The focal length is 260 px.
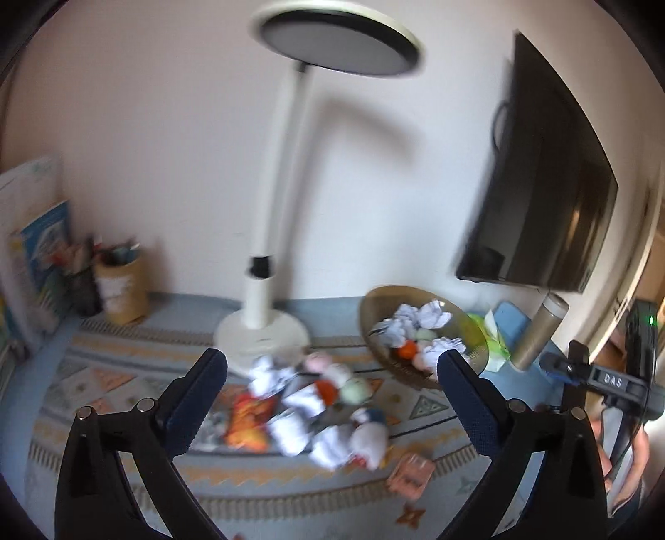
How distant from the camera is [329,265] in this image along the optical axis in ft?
1.619

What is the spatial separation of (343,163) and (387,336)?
0.302 m

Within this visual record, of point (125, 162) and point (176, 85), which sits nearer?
point (176, 85)

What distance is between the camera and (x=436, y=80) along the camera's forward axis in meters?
0.338

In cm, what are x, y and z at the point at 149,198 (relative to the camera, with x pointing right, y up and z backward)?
(-30.4, 13.5, -34.0)

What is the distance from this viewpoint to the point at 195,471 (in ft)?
0.661

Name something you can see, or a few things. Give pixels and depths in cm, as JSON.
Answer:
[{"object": "pen holder", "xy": [120, 291], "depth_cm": 31.4}, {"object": "white desk lamp", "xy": [265, 291], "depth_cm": 39.2}, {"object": "dark monitor", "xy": [540, 207], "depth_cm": 41.0}, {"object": "orange", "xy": [406, 349], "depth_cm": 42.9}, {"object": "golden woven bowl", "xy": [374, 328], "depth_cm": 44.2}]

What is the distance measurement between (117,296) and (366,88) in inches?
20.96

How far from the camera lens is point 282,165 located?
309 millimetres

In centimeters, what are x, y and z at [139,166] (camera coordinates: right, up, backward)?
(-31.4, 18.4, -30.7)

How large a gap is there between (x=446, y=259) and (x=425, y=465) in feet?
1.452

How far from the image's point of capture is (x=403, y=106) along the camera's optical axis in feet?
1.177

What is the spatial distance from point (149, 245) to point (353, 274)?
1.323 feet

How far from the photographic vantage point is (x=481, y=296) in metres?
0.656

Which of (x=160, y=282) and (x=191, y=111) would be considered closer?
(x=191, y=111)

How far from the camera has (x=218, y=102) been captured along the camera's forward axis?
11.51 inches

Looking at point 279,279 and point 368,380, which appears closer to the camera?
point 368,380

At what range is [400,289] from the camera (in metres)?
0.547
